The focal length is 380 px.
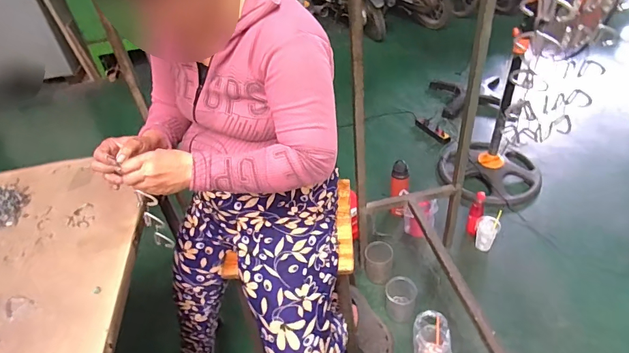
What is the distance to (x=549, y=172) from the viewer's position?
2.038 metres

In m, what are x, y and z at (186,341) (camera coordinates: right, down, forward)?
(-0.375, 0.482, 1.178)

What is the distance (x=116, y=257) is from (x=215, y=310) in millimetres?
445

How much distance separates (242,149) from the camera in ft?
2.564

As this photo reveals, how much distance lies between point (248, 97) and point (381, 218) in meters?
1.291

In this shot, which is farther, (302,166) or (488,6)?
(488,6)

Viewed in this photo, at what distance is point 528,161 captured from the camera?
2.040 m

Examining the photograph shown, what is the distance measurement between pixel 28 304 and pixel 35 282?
41mm

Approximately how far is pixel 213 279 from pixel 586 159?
2.078 m

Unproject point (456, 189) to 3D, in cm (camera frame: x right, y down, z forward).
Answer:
(55.2, 4.9, 147.2)

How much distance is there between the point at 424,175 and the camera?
208.1 cm

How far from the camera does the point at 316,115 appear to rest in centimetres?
65.7

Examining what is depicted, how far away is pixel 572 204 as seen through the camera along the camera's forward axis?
68.45 inches

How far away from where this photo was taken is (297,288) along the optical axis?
29.37 inches

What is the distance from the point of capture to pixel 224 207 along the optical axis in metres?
0.818

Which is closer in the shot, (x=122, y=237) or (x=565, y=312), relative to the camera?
(x=122, y=237)

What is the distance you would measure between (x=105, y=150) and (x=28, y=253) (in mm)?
268

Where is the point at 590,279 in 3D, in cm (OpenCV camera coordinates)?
(106.5, 39.5, 147.0)

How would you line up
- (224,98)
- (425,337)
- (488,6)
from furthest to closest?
(425,337)
(488,6)
(224,98)

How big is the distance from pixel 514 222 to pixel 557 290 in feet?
1.144

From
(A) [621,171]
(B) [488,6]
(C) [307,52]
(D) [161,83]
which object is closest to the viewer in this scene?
(C) [307,52]

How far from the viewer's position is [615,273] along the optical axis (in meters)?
1.461

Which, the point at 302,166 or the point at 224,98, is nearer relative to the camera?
the point at 302,166
